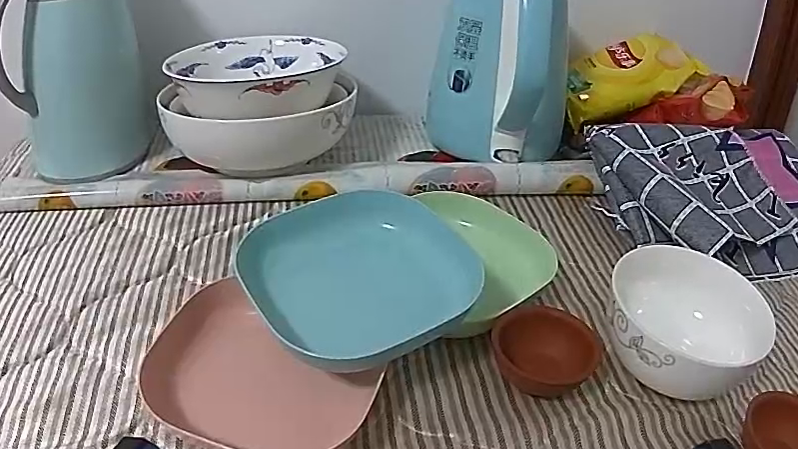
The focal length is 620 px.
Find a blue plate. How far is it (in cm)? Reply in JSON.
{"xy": [357, 279], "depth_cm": 40.5}
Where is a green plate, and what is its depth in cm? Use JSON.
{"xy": [517, 256], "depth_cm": 48.4}
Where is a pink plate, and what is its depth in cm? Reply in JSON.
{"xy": [218, 378], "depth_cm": 36.7}
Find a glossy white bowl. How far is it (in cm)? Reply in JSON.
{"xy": [689, 324], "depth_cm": 42.7}
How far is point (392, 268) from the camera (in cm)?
40.9
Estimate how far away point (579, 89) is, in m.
0.643
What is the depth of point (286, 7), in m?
0.620
